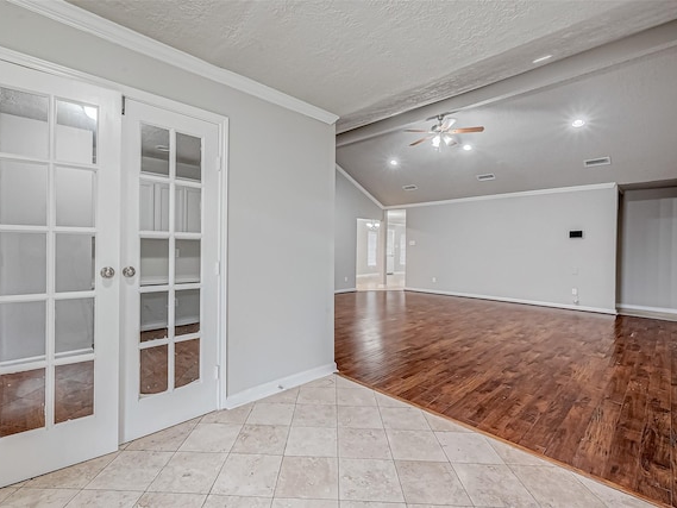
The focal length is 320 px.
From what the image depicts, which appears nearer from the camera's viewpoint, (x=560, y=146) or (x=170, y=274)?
(x=170, y=274)

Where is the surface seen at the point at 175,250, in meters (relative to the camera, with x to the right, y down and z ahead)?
(-1.13, -0.02, 2.19)

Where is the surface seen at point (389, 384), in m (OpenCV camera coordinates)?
(0.47, 1.22, 3.02)

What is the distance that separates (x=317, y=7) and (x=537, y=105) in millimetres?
4475

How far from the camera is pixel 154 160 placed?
2.08 meters

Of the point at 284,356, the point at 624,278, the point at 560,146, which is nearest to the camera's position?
the point at 284,356

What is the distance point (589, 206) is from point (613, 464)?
6.31 metres

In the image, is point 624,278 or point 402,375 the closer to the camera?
point 402,375

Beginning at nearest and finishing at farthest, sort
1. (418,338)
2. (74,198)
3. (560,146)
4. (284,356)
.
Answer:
(74,198) < (284,356) < (418,338) < (560,146)

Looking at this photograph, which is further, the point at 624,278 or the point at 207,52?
the point at 624,278

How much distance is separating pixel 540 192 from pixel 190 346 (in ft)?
25.4

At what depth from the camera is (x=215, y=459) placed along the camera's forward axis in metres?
1.86

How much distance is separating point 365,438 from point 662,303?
26.0 ft

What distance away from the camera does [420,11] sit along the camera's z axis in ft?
5.81

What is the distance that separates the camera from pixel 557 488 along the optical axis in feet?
5.71

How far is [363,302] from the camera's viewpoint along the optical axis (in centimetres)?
750

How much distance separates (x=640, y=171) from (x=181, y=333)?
305 inches

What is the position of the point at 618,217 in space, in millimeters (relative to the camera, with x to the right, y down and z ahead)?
(5779, -761, 6967)

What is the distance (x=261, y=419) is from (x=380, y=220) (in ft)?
27.3

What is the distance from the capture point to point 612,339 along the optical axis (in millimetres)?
4772

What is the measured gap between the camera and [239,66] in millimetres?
2303

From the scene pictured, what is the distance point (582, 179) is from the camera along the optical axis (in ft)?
21.6

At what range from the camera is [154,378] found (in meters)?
2.10
